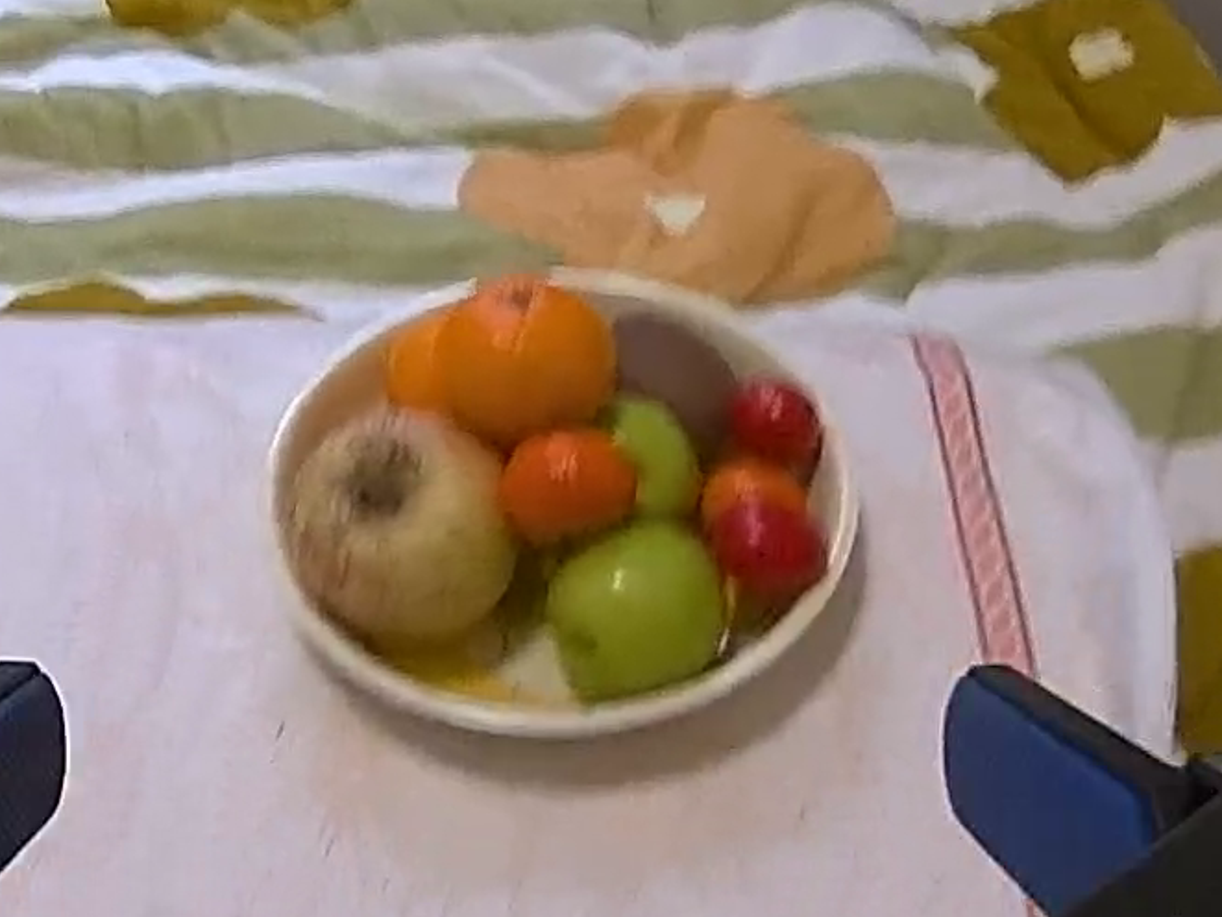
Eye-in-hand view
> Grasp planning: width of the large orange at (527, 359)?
2.1 inches
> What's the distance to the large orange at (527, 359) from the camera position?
16.7 inches
